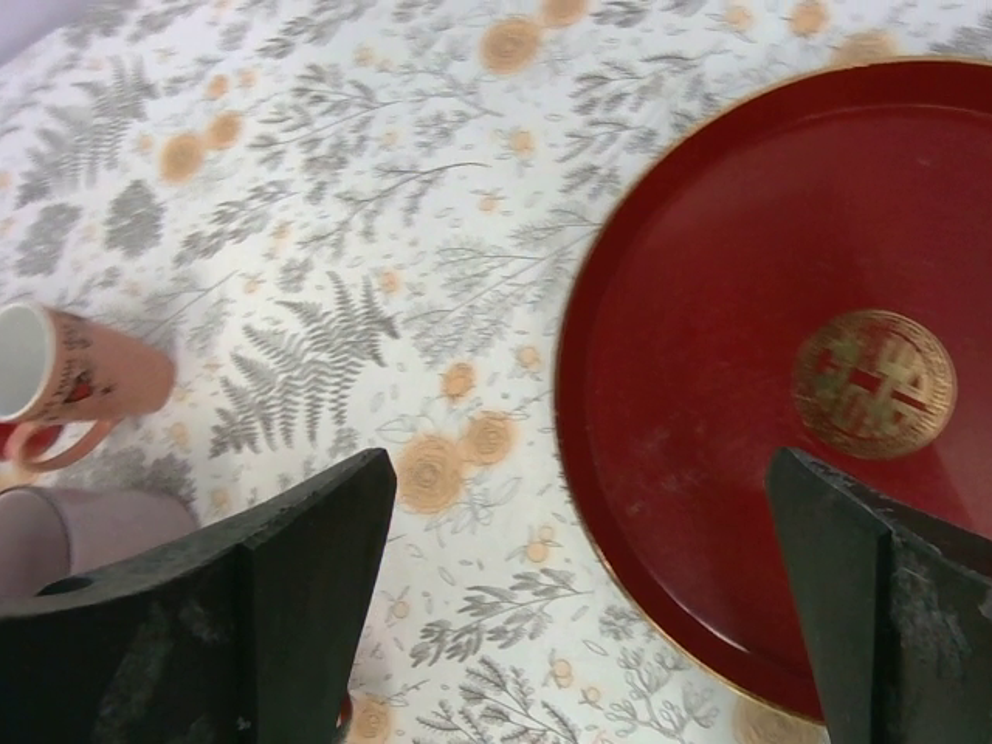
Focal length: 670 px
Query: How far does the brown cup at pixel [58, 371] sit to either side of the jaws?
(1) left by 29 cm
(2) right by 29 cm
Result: 1
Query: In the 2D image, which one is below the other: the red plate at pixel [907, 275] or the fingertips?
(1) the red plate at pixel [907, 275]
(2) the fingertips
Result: 2
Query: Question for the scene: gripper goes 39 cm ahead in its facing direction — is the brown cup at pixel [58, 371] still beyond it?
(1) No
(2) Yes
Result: 1
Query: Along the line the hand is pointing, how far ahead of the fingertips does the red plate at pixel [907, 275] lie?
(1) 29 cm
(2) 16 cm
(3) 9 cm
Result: 2
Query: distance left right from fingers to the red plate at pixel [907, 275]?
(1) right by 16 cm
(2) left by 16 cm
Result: 1
